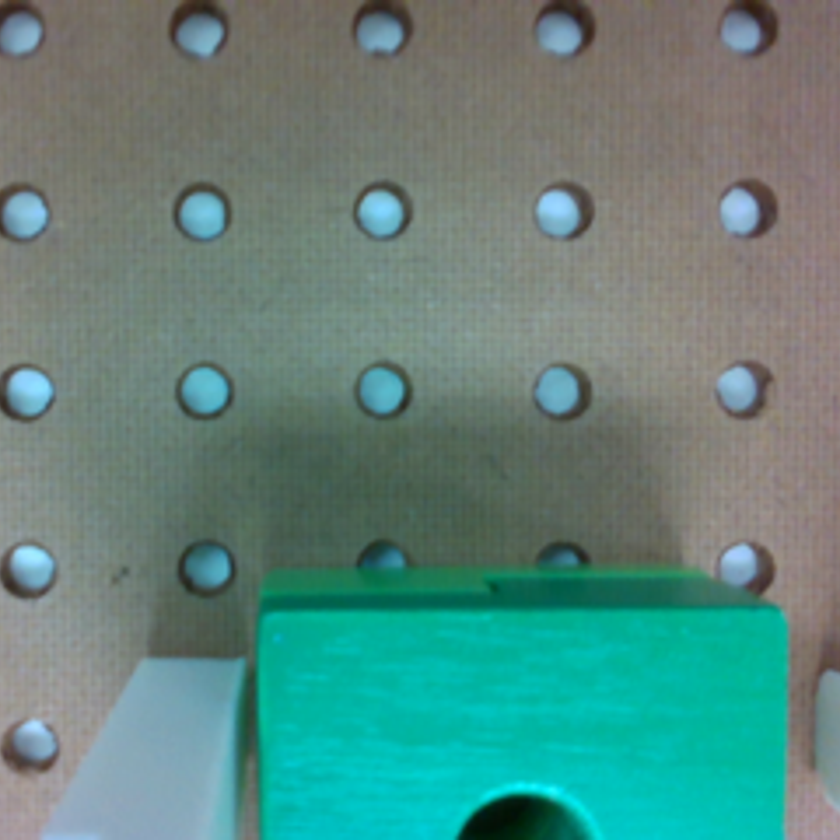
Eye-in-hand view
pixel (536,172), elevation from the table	0.000 m
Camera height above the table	0.151 m
